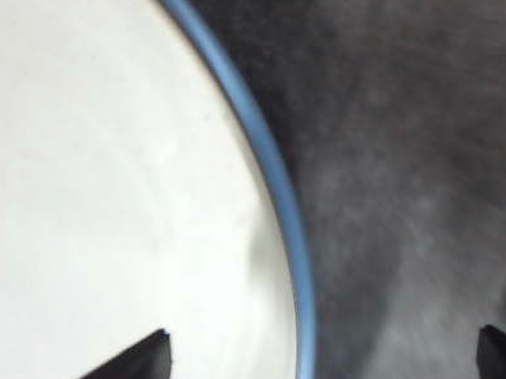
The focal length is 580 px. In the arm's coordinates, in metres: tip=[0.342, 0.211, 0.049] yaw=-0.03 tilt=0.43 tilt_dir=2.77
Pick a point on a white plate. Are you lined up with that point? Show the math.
White plate: at (69, 223)
Spot straight below the gripper: (359, 313)
Error right in the picture ~ -0.079 m
Error up in the picture ~ 0.017 m
Picture right, in the arm's axes = (cos(yaw), sin(yaw)) = (cos(-0.03), sin(-0.03)) = (1.000, -0.030)
Picture up, in the arm's axes = (-sin(yaw), cos(yaw)) = (0.030, 1.000)
Move = error right * picture right + error up * picture up = -0.079 * (1.000, -0.030) + 0.017 * (0.030, 1.000) = (-0.078, 0.019) m
Goal = tip + move = (0.342, 0.211) + (-0.078, 0.019) = (0.264, 0.230) m
Length of the move = sqrt((-0.078)**2 + 0.019**2) = 0.080 m
Lined up (within 0.02 m)? 0.080 >= 0.02, so no
